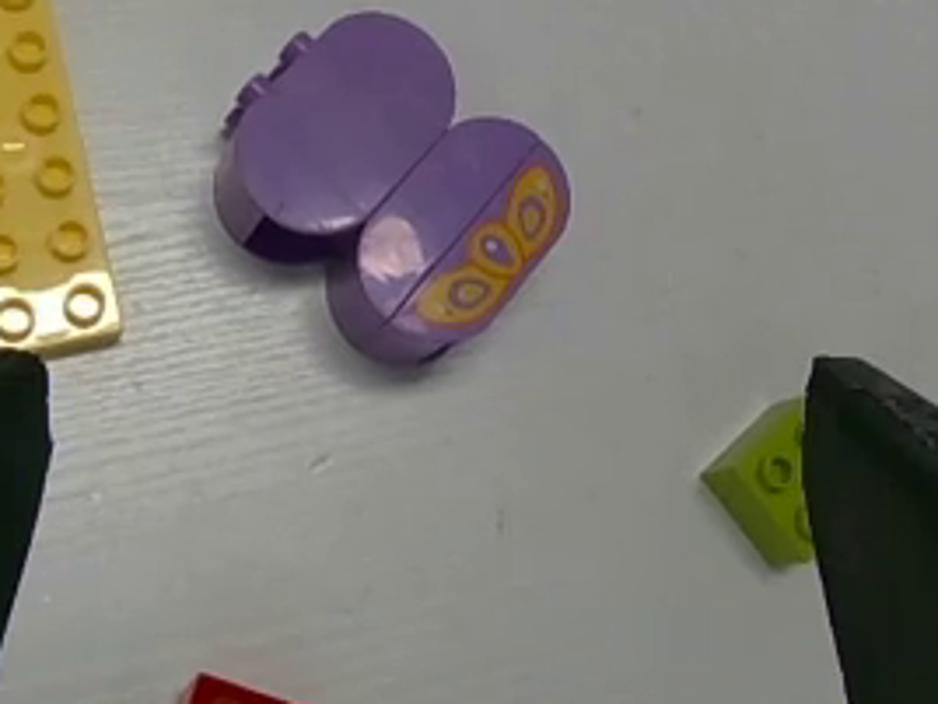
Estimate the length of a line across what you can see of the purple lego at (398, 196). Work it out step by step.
Physical span ≈ 7.8 cm
Endpoints: (266, 79), (509, 295)
Apparent span = √((509 − 266)² + (295 − 79)²) = 325 px
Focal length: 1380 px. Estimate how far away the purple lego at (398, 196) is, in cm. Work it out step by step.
Depth = focal length × physical span ÷ apparent span = 1380 × 7.8 ÷ 325 = 33.1 cm
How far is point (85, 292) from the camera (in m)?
0.320
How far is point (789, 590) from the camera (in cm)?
37.0
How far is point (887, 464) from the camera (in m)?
0.118
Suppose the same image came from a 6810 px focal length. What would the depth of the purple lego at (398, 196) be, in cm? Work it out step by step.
Depth = focal length × physical span ÷ apparent span = 6810 × 7.8 ÷ 325 = 163.4 cm
